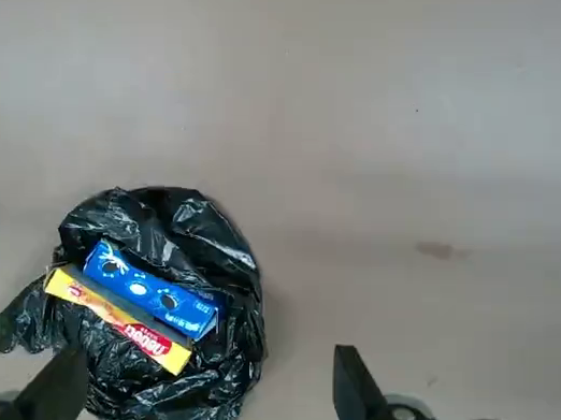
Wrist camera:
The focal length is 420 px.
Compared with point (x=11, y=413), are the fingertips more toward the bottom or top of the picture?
top

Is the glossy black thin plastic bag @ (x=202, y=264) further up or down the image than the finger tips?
up

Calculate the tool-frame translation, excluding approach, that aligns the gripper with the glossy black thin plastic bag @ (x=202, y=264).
39 millimeters to the left; 56 millimeters down

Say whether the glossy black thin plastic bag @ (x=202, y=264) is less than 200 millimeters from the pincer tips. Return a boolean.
false

